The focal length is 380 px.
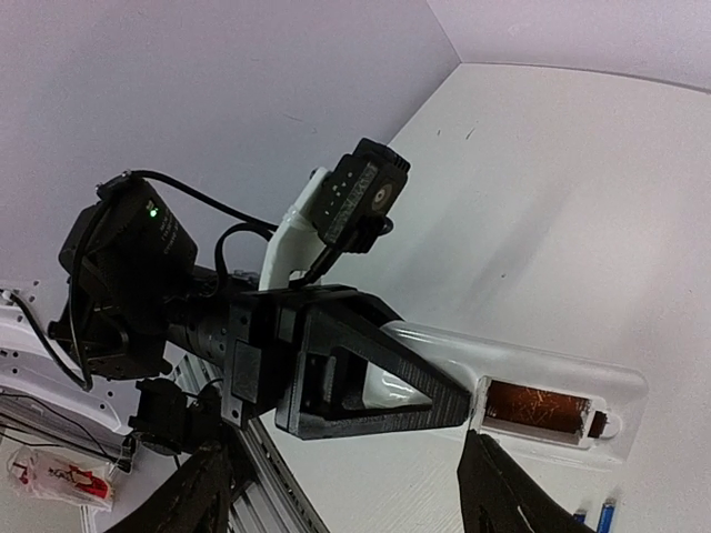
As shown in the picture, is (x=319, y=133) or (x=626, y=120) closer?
(x=626, y=120)

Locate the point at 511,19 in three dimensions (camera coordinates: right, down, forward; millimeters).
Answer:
(286, -432, 527)

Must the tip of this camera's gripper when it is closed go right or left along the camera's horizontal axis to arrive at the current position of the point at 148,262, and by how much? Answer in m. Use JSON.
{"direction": "left", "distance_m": 0.105}

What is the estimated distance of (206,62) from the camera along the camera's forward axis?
485mm

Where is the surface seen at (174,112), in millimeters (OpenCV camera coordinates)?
(-253, -226, 491)

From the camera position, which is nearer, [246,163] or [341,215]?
[341,215]

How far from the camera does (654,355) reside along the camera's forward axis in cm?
24.9

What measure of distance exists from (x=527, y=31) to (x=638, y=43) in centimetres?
20.6

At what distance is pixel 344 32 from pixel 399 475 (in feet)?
2.185

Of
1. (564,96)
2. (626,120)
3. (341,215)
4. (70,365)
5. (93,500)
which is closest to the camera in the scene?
(341,215)

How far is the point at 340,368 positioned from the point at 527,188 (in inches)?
14.52

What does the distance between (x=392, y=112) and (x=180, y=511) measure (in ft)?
2.434

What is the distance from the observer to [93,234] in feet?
0.559

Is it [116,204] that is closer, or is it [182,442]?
[116,204]

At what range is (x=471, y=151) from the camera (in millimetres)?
520

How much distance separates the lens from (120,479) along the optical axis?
0.605 meters

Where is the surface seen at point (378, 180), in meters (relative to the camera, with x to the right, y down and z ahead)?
(0.014, -0.040, 0.174)

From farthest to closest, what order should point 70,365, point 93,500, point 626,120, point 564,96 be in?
point 93,500 → point 564,96 → point 626,120 → point 70,365

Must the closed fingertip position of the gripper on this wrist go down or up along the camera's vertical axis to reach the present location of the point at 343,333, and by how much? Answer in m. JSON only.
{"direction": "up", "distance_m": 0.024}

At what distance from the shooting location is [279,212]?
65.3cm

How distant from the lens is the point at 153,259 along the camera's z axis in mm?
186

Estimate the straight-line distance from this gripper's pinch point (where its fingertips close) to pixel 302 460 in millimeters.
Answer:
372

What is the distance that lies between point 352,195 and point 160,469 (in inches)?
24.78

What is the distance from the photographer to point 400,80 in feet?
2.242

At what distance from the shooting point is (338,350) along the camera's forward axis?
163mm

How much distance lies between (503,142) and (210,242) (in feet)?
1.568

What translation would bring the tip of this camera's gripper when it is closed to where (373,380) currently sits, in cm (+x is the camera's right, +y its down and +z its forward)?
(1.3, 0.1, 8.0)
